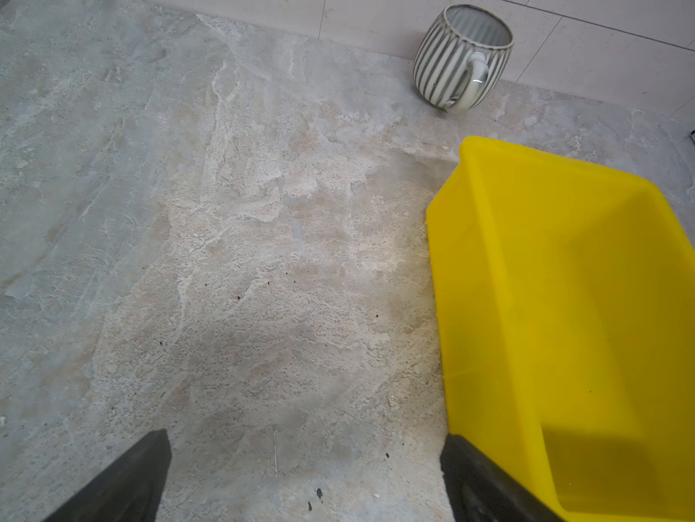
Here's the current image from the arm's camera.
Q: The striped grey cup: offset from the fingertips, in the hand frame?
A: Looks like 15.3 cm to the right, 13.1 cm up and 29.5 cm forward.
